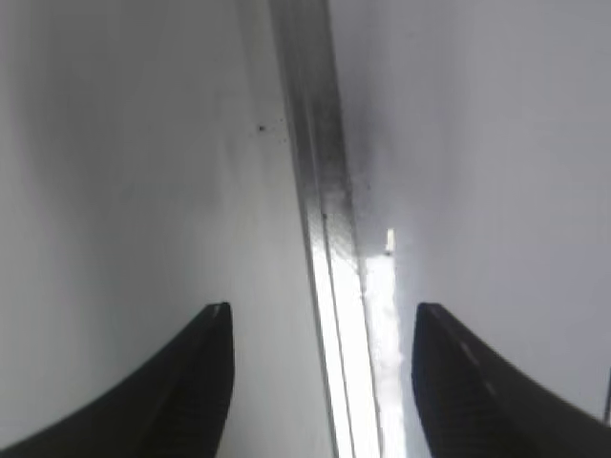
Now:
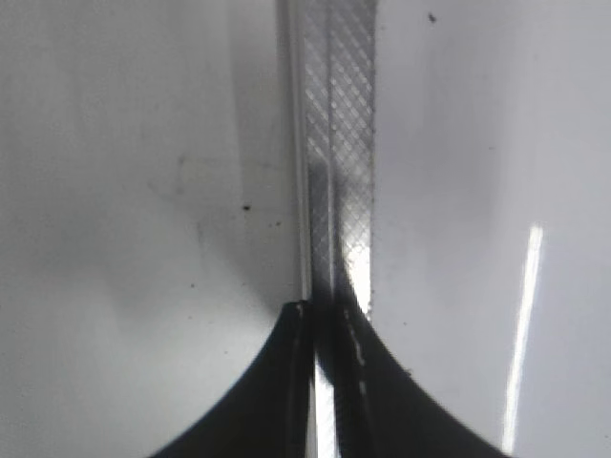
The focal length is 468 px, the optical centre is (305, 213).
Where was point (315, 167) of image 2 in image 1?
[320, 108]
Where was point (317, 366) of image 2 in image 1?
[326, 253]
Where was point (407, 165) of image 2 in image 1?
[385, 105]
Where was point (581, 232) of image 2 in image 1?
[531, 157]
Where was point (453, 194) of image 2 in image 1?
[423, 127]
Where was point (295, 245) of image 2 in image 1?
[310, 169]
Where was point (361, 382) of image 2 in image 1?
on the gripper
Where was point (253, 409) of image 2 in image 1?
on the gripper
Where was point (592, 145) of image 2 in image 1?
[529, 87]
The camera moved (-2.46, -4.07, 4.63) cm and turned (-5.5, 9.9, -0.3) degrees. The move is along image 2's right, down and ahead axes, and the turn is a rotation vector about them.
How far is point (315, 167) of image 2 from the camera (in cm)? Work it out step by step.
In image 1: (320, 108)
Lens distortion: small
With the camera's turn undone = (320, 108) rotated by (5.5, -9.9, 0.3) degrees = (239, 58)
Shift in y = 58 - 167 = -109 px
Pixels from centre = 58 - 213 = -155 px
Depth = (focal length · move down - pixels from centre · move ahead) / shift = (468 · (-4.07) - (-155) · 4.63) / (-109) = (-1904.76 - (-717.65)) / (-109) = -1187.11 / (-109) = 10.9 cm
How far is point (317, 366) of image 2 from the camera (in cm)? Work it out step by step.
In image 1: (326, 253)
Lens distortion: small
With the camera's turn undone = (326, 253) rotated by (5.5, -9.9, 0.3) degrees = (245, 208)
Shift in y = 208 - 366 = -158 px
Pixels from centre = 208 - 213 = -5 px
Depth = (focal length · move down - pixels from centre · move ahead) / shift = (468 · (-4.07) - (-5) · 4.63) / (-158) = (-1904.76 - (-23.15)) / (-158) = -1881.61 / (-158) = 11.9 cm
